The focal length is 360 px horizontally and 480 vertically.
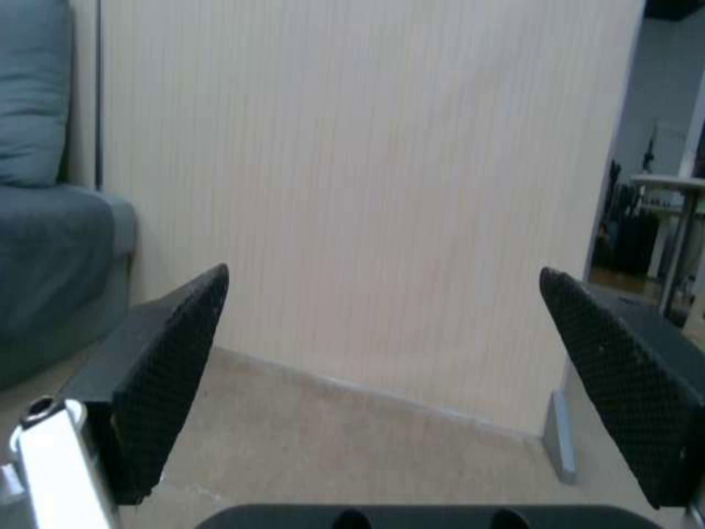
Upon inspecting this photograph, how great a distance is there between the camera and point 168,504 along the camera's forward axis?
600mm

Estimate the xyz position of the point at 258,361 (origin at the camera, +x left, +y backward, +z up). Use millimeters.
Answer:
(283, -1059, -212)

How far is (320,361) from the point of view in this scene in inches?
41.27

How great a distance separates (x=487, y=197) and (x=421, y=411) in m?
0.474

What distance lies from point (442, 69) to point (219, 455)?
0.824m

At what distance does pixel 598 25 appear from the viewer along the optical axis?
799mm

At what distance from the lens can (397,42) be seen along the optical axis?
2.866ft

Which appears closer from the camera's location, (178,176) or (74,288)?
(74,288)

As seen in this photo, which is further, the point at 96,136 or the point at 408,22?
the point at 96,136

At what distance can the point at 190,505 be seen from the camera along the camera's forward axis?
0.609 meters

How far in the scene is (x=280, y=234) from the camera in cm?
100.3

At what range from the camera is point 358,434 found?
2.838 ft

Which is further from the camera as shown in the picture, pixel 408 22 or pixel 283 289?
pixel 283 289

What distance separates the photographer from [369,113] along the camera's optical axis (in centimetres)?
91.3

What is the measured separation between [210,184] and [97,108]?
14.74 inches

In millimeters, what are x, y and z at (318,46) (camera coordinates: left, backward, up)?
(90, -904, 418)

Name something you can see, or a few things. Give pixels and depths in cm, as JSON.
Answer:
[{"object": "pale ribbed wall panel", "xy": [367, 184], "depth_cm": 94.3}]

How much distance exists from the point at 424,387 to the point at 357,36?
72.5 centimetres
